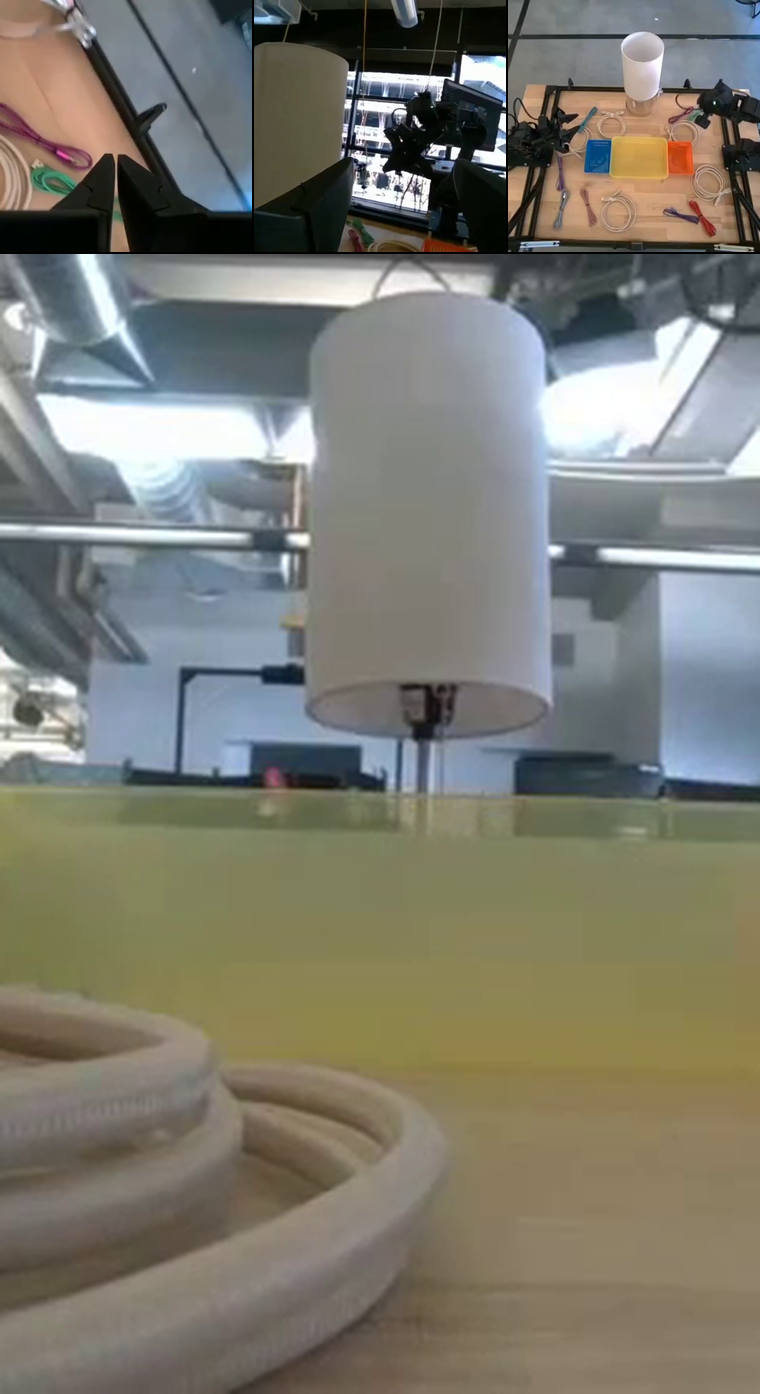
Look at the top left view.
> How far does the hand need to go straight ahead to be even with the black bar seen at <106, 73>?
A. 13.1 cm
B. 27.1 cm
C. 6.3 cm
B
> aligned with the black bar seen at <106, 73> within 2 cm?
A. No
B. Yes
B
